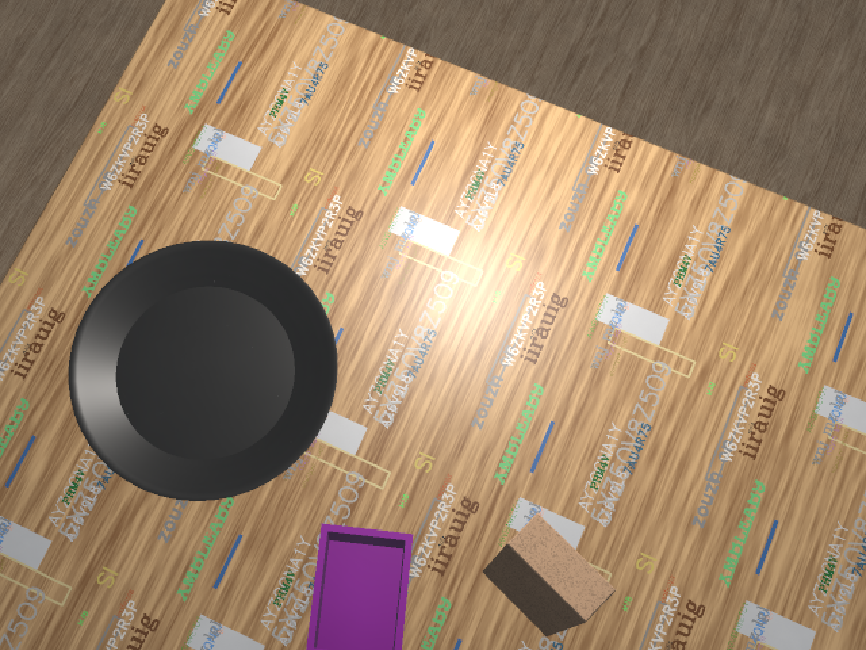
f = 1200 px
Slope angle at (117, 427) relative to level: 24 deg
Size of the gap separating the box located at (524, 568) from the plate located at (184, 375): 17.0 centimeters
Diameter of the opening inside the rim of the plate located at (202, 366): 21.9 centimeters
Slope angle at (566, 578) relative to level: 0 deg
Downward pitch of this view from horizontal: 72 deg
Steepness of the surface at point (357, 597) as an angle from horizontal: 0 deg
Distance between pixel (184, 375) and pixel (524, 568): 34.8 centimeters
